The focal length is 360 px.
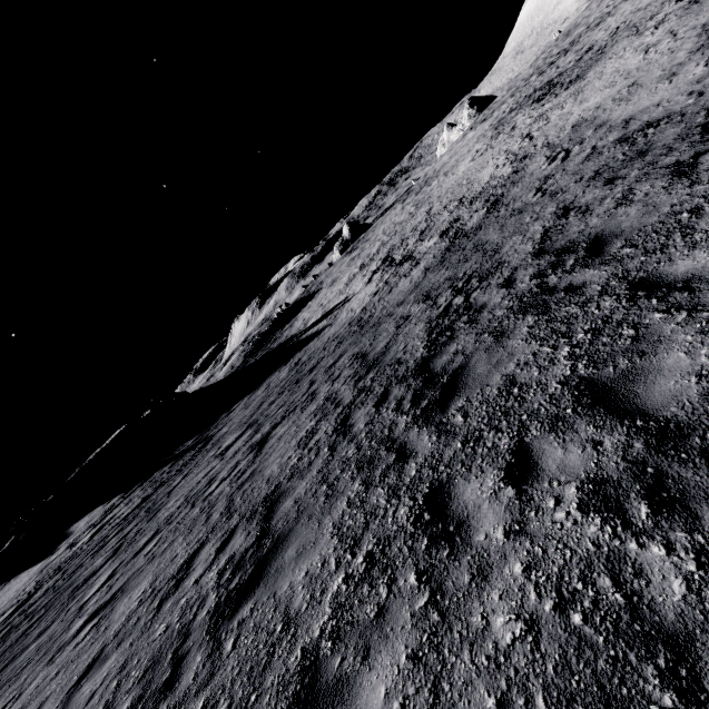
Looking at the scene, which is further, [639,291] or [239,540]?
[239,540]

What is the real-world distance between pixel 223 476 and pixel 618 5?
63.1 metres

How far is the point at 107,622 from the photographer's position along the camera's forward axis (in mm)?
7419

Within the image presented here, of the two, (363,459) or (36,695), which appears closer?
(363,459)

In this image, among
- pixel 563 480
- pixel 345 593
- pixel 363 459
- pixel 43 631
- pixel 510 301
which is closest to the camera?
pixel 563 480

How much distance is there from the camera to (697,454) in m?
2.75

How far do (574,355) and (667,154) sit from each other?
280 inches

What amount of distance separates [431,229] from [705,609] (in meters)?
25.1

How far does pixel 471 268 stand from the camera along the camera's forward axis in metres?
11.6

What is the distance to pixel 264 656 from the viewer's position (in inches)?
155

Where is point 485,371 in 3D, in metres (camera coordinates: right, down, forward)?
(2.15, 0.27, 5.84)

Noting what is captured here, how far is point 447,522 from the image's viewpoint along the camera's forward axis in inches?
149

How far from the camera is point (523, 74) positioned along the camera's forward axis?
3060 inches

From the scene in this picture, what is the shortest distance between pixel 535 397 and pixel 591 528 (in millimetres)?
1926

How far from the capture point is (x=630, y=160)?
9419mm

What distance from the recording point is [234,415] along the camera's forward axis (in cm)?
1914

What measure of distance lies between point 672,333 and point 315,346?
1772 centimetres

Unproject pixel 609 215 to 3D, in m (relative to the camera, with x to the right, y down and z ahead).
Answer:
(5.44, -2.97, 7.59)

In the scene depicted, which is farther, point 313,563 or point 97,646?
point 97,646

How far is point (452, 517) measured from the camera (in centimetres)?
381

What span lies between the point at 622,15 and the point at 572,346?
46183mm

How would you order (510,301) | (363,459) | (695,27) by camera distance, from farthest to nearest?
(695,27)
(510,301)
(363,459)

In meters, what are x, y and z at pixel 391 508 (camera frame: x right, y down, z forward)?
(0.47, 1.97, 4.58)
